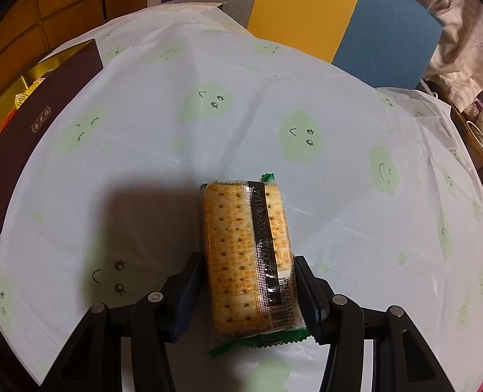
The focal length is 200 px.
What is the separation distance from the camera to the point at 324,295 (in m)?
0.074

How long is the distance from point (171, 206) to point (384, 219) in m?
0.174

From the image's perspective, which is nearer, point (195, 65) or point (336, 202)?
point (336, 202)

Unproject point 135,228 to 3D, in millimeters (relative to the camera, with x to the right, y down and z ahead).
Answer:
(-69, 20, 117)

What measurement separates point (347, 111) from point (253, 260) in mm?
217

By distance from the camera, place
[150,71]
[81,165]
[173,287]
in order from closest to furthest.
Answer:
[173,287], [81,165], [150,71]

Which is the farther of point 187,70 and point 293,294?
point 187,70

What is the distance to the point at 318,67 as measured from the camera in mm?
255

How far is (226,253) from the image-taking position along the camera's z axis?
96 mm

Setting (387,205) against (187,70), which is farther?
(187,70)

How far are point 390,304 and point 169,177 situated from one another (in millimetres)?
198

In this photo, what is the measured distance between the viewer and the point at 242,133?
0.165 m

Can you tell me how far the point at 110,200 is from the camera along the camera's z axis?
122 millimetres

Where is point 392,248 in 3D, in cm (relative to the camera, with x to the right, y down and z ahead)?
(12.9, 4.4, 13.5)

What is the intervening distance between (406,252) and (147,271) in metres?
0.209

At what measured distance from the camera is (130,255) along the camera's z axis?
109mm

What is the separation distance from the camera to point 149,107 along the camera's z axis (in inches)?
6.48

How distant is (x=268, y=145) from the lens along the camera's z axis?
0.534 ft

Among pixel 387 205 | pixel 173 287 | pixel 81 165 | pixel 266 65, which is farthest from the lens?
pixel 266 65

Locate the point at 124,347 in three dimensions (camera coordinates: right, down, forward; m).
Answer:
(-0.073, 0.091, 0.082)

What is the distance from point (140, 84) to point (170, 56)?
0.241 feet

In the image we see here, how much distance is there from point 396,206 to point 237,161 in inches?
6.18

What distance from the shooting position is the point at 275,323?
0.265 feet
